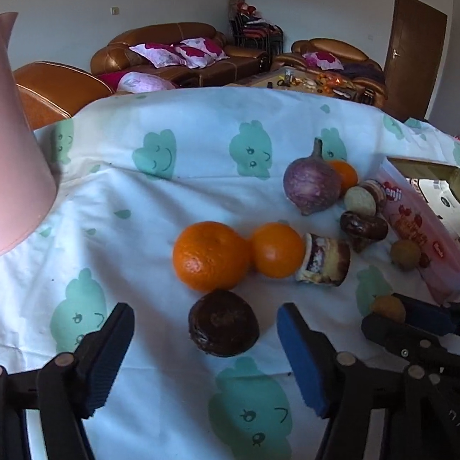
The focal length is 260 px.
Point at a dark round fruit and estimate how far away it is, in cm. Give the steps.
Location: (223, 323)
Edges: (206, 294), (238, 355)
Apparent size = sqrt((238 - 206)**2 + (355 - 294)**2) = 69 px
True size ~ 3.7 cm
Depth = focal length * true size / apparent size = 260 * 3.7 / 69 = 13.9 cm
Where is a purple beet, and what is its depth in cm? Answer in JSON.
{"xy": [311, 182], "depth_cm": 19.0}
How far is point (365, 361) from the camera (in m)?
0.128
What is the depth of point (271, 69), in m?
2.872
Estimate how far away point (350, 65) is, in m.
2.479
